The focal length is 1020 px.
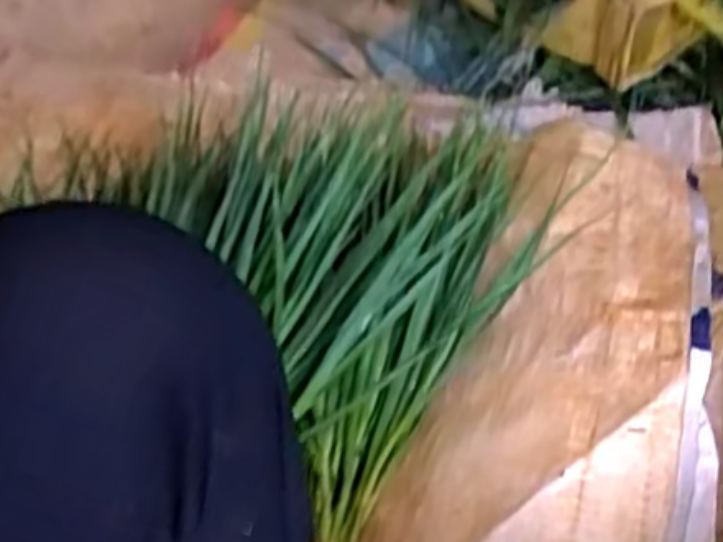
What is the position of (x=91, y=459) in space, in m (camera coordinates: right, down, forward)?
(-0.085, 0.062, 0.359)

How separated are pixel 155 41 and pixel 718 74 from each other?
2.498 ft

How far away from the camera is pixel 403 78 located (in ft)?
4.331

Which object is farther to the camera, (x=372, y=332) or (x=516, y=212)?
(x=516, y=212)

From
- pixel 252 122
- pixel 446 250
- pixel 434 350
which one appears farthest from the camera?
pixel 252 122

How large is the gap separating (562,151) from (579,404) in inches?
14.30

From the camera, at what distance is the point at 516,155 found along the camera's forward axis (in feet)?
3.518

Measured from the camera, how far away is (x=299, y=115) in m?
1.129

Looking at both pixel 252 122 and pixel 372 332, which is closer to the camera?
pixel 372 332

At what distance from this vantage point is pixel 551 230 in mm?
947

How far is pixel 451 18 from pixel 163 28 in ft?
1.268

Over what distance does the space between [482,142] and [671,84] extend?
0.341 m

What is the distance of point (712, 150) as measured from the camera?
1.111 m

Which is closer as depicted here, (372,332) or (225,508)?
(225,508)

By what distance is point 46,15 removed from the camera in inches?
60.02

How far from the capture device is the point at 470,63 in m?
1.334

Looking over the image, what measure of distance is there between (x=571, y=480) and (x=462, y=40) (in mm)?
808

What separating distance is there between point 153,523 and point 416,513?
1.441 feet

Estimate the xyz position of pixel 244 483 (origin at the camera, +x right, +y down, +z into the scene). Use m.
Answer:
(-0.042, 0.081, 0.402)

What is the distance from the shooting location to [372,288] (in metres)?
0.902

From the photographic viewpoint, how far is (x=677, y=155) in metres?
1.125

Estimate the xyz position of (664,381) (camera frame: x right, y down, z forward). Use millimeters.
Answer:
(236, 86, 769)

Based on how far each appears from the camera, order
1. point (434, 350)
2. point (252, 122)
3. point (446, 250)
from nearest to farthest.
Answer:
point (434, 350) < point (446, 250) < point (252, 122)
